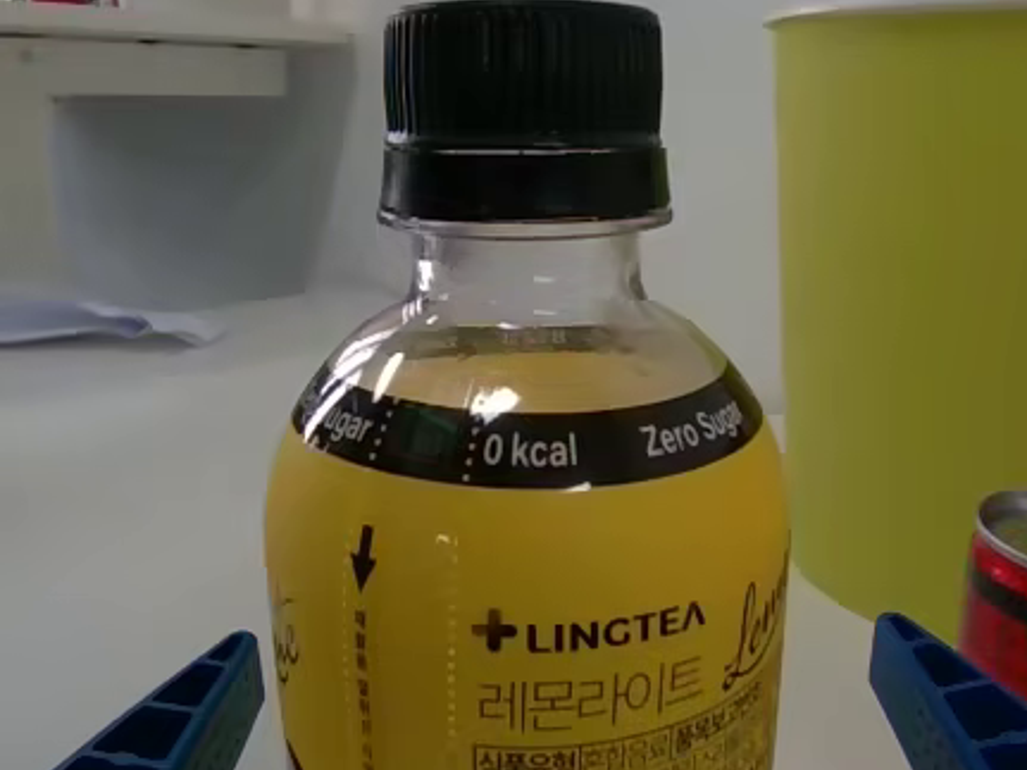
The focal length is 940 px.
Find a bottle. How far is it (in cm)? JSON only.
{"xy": [530, 580], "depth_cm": 8.6}
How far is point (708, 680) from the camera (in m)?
0.094
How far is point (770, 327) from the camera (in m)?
0.627
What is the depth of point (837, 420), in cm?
36.3
